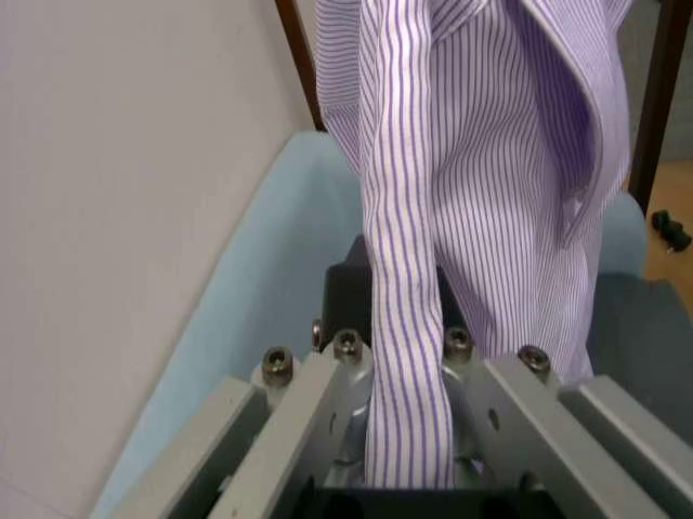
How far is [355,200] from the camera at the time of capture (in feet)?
2.550

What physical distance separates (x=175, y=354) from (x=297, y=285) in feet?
0.751

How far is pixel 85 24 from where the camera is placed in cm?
41.7

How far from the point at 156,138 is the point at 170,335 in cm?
21.8

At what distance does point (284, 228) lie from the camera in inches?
26.07

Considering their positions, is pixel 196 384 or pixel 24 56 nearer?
pixel 24 56

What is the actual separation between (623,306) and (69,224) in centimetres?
85.6

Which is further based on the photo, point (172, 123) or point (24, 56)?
point (172, 123)

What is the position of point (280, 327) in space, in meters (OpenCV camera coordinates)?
(-0.110, 0.086, 0.617)

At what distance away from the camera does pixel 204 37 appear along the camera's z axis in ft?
1.942

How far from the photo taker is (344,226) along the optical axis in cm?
81.4

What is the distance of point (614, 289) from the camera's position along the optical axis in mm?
651

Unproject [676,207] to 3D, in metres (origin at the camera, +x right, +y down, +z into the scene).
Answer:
(1.097, -0.136, 1.145)

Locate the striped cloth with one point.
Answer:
(407, 358)

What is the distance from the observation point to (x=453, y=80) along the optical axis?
16.1 centimetres

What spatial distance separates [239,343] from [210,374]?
5.7 centimetres

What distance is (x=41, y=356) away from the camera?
36.8 centimetres
